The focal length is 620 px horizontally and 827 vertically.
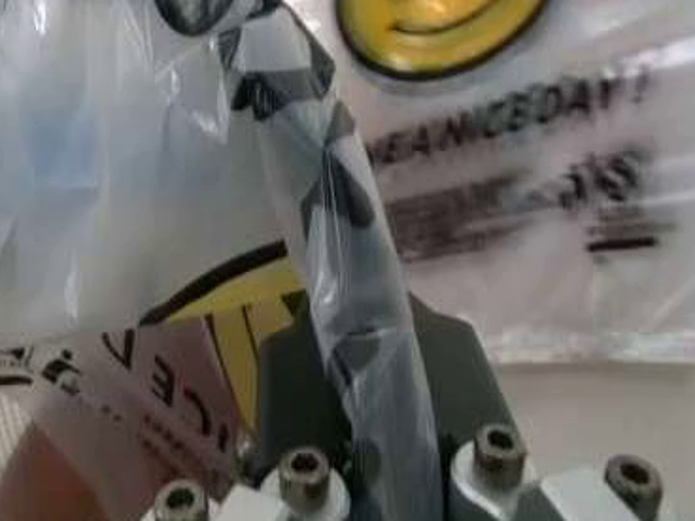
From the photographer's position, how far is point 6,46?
127mm

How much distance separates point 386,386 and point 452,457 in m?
0.014

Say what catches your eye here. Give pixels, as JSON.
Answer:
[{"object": "bag", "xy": [348, 284]}]

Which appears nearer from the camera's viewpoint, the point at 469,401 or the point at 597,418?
the point at 469,401

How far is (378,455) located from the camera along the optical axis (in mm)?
94

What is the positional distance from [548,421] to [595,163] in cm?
13.8

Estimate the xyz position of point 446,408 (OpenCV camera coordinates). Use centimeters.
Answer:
(1.7, 1.9, 10.6)

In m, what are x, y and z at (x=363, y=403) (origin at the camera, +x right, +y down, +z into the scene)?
(0.002, 0.017, 0.096)

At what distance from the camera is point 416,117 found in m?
0.385

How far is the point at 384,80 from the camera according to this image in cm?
38.4

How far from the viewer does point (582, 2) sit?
1.154ft

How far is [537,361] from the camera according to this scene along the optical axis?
0.397 m

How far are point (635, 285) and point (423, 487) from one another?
314 mm

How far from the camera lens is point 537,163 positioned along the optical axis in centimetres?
37.5

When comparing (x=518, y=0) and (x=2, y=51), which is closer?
(x=2, y=51)

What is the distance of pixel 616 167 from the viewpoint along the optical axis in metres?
0.360
